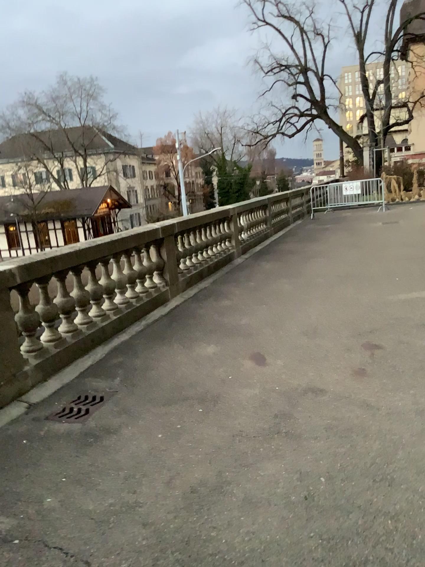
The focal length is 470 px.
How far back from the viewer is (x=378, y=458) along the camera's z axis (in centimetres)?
244

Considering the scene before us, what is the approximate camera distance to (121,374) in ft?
13.5

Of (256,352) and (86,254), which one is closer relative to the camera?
(256,352)

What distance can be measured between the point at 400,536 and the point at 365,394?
1.30 m

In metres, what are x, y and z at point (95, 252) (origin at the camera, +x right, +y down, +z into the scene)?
(-1.24, -0.26, 4.98)

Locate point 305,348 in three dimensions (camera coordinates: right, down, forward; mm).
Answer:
(835, 626, 4160)

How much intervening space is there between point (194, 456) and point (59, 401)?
1.58 m

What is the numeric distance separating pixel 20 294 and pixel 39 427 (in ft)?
3.80

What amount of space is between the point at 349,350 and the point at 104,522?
251cm

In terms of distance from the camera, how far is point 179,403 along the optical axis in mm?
3400

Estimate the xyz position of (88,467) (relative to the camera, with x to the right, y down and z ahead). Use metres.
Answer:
(-0.72, 1.11, 2.73)

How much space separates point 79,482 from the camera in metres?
2.58

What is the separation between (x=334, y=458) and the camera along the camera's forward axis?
8.14 ft

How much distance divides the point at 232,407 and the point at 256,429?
0.38 metres

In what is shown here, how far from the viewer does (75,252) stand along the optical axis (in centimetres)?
477

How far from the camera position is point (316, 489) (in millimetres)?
2250

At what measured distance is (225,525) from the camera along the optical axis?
2.06m

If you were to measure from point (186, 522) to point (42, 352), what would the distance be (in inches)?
102

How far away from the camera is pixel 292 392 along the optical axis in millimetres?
3348
